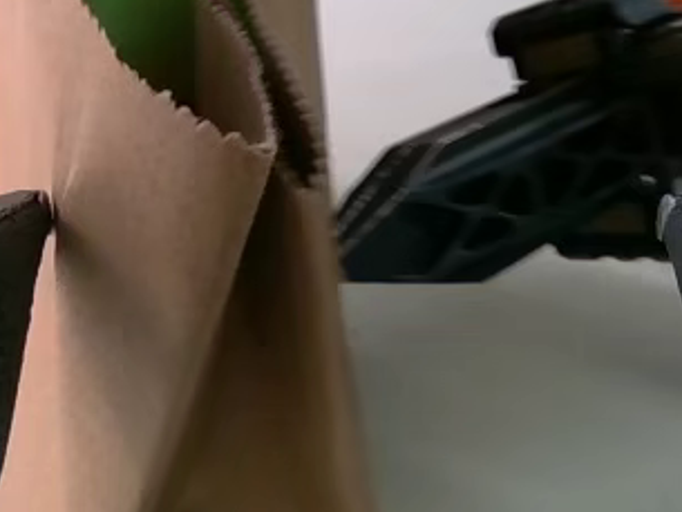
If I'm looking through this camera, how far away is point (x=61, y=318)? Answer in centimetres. 9.7
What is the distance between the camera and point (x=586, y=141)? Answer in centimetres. 18.1
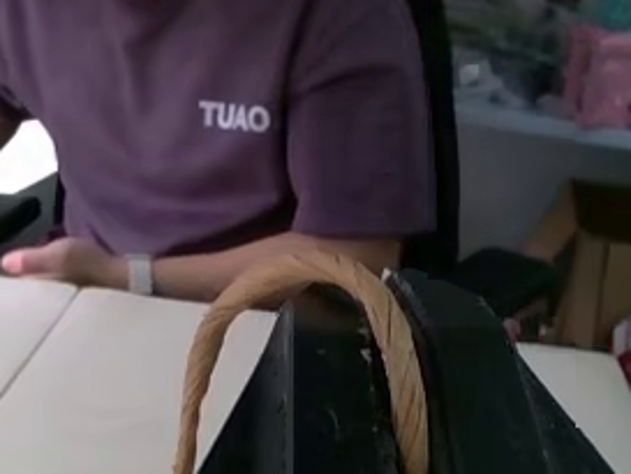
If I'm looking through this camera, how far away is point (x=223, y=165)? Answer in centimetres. 86.8
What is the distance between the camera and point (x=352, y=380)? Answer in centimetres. 7.2
